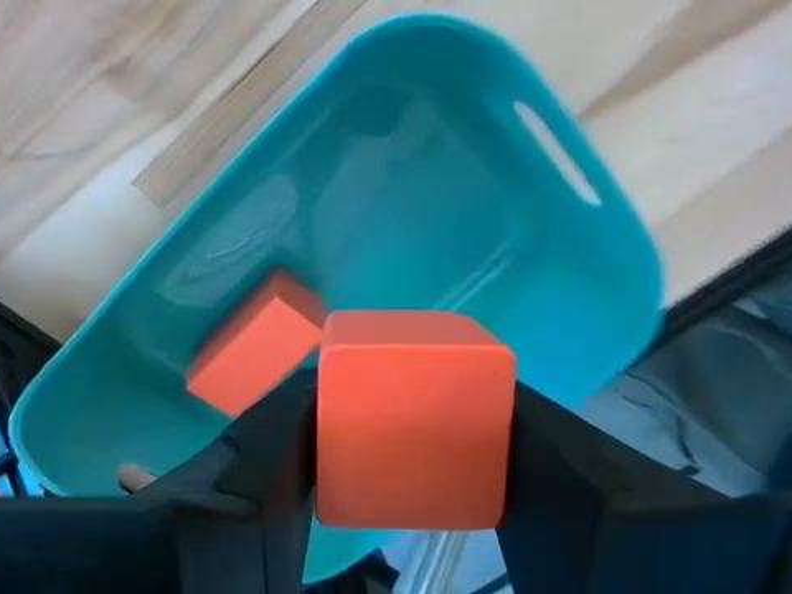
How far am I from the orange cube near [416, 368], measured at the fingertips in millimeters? Around 30mm.
